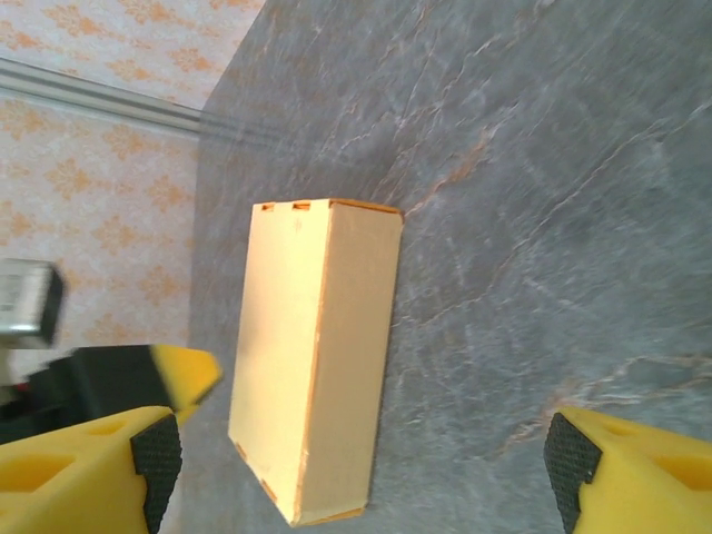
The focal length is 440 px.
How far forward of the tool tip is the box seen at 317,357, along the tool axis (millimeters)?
88mm forward.
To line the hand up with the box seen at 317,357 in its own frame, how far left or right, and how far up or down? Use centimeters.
The gripper should go 2.0cm left and 5.1cm down.
